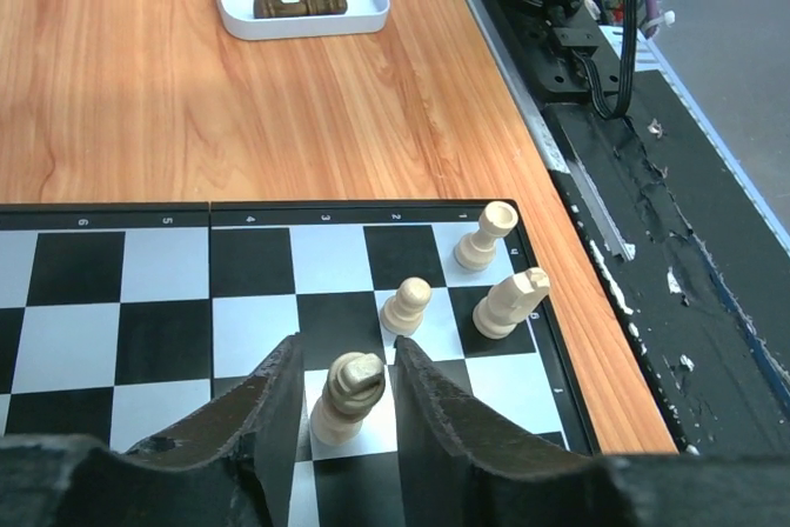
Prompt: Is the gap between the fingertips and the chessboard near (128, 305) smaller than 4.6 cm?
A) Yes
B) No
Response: B

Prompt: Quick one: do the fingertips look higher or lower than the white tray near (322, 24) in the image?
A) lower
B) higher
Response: A

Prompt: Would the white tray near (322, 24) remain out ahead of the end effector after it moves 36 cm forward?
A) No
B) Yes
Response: A

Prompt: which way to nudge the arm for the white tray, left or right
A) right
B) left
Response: B

